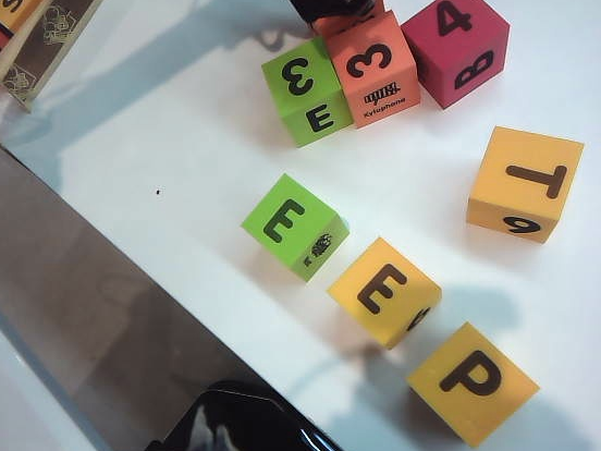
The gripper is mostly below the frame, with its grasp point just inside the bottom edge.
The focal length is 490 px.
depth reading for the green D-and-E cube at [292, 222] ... 34.1 centimetres
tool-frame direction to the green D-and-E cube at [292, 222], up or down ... down
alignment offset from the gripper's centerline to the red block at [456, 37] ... 13.4 centimetres to the right, 3.1 centimetres up
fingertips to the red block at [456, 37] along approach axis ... 29.8 centimetres
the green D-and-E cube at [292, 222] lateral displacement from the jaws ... 2.7 centimetres to the right
